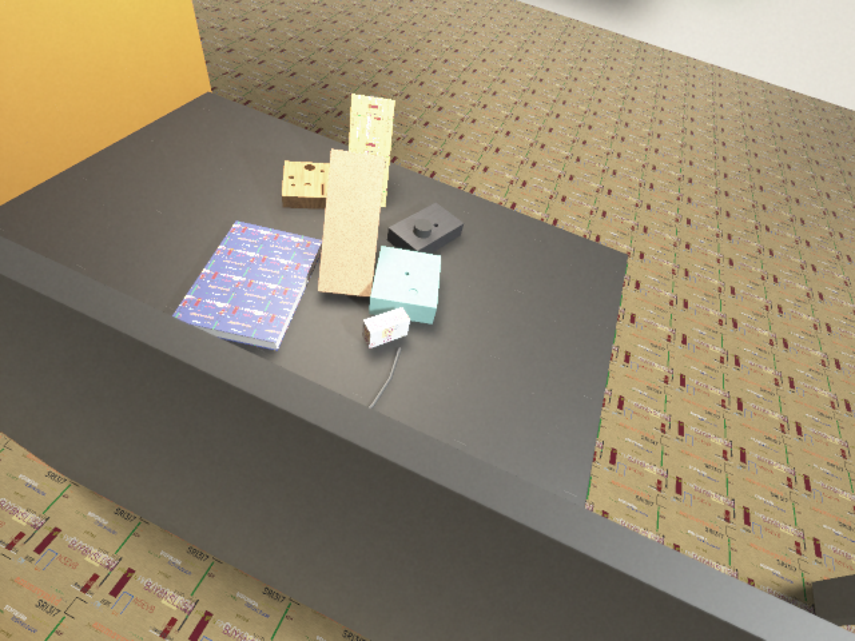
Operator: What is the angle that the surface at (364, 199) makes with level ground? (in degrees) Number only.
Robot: 43
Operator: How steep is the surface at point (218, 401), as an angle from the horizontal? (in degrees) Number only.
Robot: 90
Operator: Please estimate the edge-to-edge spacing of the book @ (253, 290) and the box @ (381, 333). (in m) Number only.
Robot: 0.12
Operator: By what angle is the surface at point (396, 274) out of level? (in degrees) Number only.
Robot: 0
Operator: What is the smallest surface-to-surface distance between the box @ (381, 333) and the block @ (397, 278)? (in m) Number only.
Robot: 0.01
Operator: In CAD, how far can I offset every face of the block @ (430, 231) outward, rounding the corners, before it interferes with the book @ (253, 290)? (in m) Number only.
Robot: 0.13
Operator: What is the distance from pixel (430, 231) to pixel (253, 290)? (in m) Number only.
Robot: 0.35
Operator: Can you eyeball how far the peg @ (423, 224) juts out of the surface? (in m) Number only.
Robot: 0.02
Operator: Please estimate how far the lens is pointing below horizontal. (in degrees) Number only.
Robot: 51
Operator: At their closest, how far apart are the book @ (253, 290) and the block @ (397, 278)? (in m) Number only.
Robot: 0.11
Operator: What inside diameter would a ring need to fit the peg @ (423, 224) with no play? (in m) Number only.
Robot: 0.04
